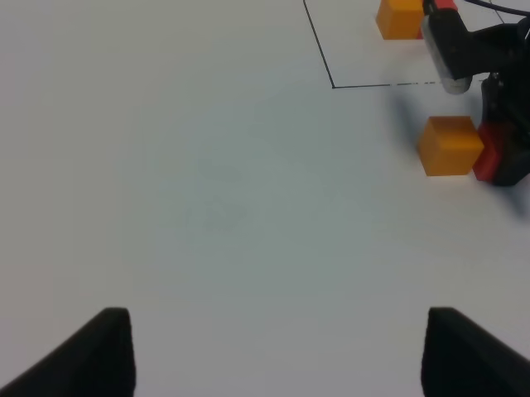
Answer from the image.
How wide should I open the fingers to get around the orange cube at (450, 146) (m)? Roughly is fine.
0.06
